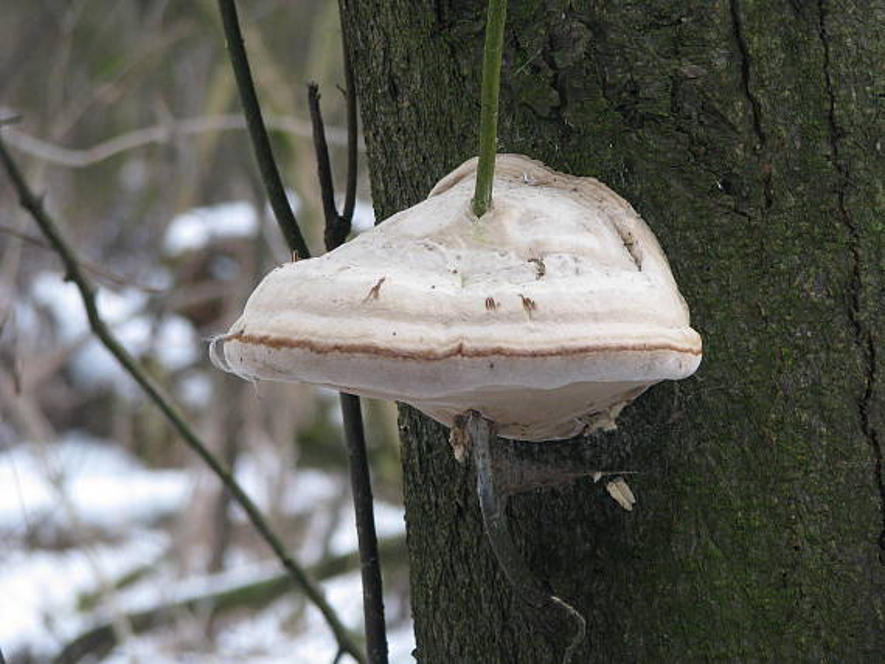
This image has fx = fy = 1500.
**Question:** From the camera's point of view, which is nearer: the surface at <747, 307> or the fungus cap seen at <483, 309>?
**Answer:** The fungus cap seen at <483, 309>.

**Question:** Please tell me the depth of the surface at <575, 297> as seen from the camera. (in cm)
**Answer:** 52.6 cm.

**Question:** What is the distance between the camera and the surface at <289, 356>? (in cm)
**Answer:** 52.8 cm.

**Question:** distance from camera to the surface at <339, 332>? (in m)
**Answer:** 0.523 m.

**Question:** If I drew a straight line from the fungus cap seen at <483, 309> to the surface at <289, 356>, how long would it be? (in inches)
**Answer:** 2.8 in.

